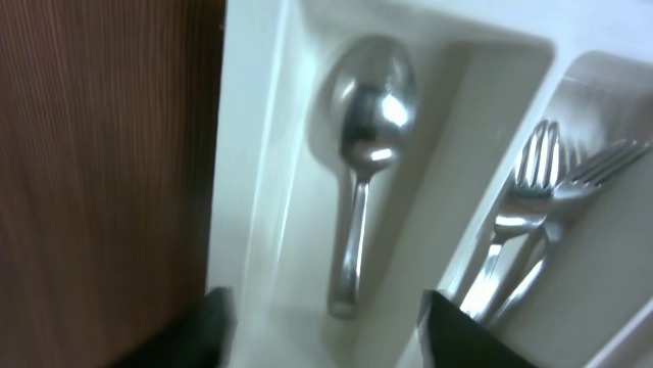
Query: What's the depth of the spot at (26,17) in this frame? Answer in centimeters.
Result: 16.5 cm
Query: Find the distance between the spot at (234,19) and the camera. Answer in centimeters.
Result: 11.6 cm
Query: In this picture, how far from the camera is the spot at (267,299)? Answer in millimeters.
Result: 242 mm
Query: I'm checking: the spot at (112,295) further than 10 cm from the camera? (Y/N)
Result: Y
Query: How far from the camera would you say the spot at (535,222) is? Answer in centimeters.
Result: 19.6 cm
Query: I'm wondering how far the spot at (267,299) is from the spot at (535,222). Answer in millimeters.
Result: 184 mm
